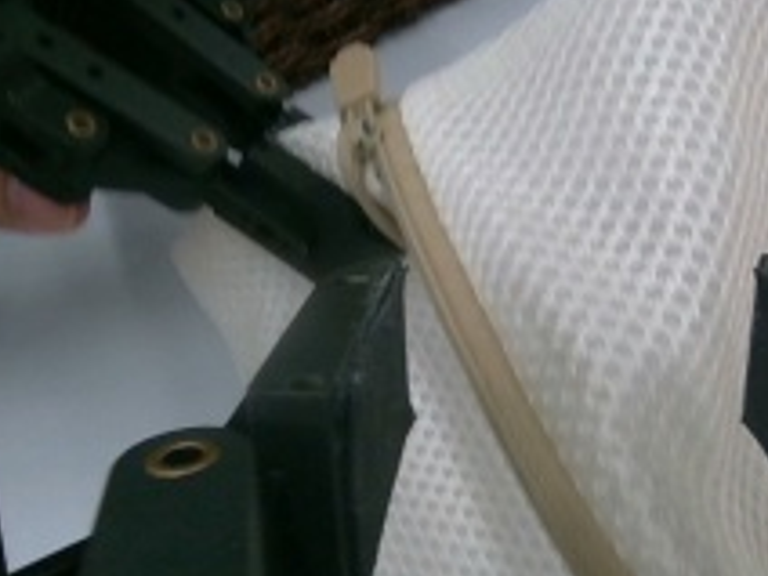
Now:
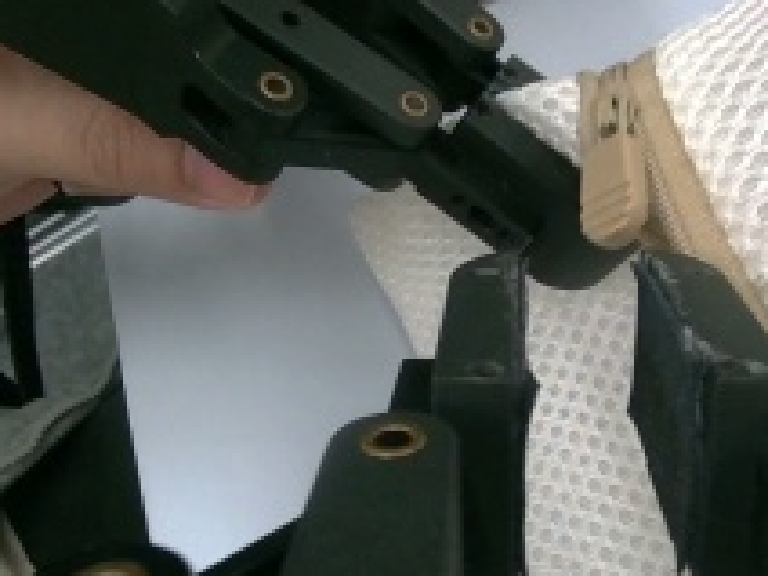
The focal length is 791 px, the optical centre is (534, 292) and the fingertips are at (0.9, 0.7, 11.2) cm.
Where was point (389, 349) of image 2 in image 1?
[220, 375]
